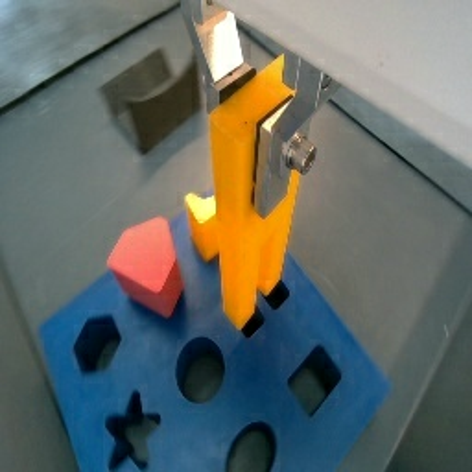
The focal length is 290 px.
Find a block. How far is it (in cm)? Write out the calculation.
Position in the image: (142, 260)
Endpoints: (116, 277), (177, 263)
Size in the image = √((177 − 116)² + (277 − 263)²) = 63 px
True size ≈ 5.2 cm
Distance = focal length × true size / size in the image = 290 × 5.2 / 63 = 23.9 cm
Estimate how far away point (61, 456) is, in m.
0.258
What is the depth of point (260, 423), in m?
0.238
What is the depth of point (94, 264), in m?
0.352
